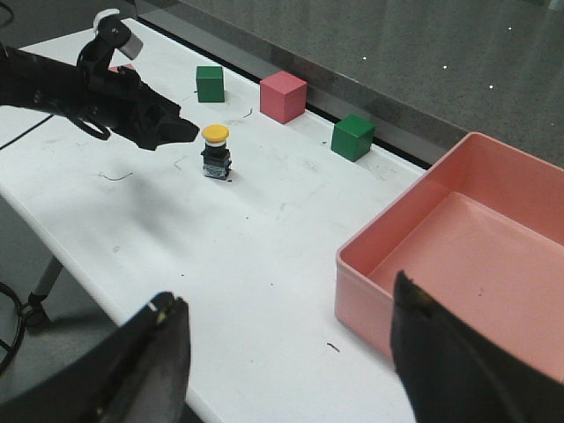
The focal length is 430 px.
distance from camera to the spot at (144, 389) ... 8.5 centimetres
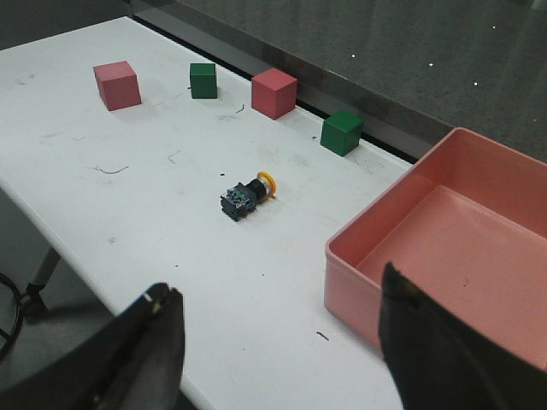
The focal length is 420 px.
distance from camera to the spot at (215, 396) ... 41.1 centimetres
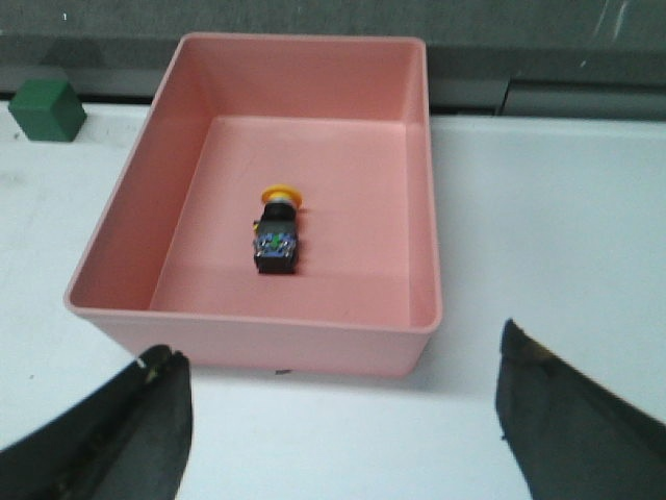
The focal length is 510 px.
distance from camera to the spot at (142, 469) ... 9.2 centimetres
